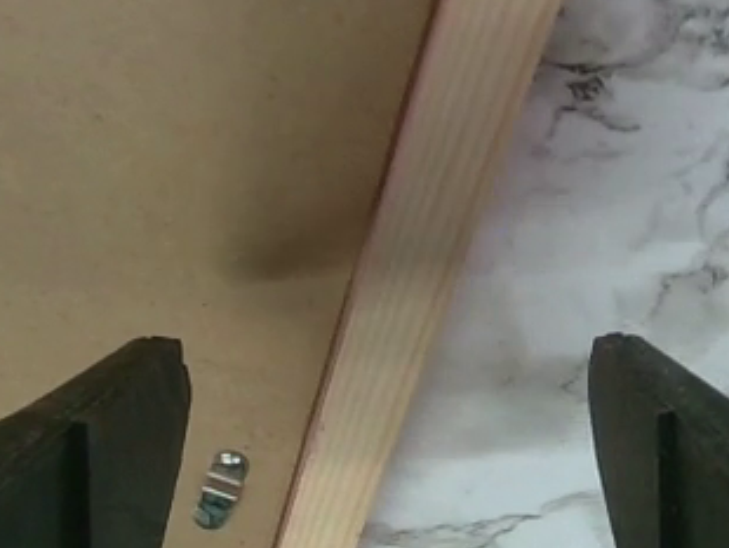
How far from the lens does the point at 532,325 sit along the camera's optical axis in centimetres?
18.1

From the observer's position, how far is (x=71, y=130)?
164mm

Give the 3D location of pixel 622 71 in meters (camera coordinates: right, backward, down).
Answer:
(0.043, -0.149, -0.034)

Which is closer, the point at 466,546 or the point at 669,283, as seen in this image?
the point at 669,283

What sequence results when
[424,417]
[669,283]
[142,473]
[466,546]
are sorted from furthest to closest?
[466,546]
[424,417]
[669,283]
[142,473]

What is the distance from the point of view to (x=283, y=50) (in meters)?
0.152

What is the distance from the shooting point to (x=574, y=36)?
14.7cm

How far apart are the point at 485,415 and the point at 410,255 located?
0.049 m

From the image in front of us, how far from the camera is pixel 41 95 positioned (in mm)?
161

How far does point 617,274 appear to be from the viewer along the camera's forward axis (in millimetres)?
172

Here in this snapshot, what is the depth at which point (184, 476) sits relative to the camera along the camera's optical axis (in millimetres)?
206

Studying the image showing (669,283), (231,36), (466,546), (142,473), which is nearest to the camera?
(142,473)

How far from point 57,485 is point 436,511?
127 mm

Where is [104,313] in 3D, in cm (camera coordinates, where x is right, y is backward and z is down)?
(-5.1, -18.5, 0.8)

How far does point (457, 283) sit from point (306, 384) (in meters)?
0.038

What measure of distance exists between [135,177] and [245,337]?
0.128 ft

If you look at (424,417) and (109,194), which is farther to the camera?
(424,417)

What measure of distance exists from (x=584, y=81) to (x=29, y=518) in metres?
0.106

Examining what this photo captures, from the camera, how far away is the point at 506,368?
0.188 meters

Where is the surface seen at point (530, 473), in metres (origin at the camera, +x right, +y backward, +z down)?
(0.037, -0.205, 0.044)

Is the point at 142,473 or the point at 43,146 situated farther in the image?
the point at 43,146

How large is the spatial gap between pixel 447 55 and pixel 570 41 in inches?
0.83

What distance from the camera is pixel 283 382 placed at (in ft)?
0.626
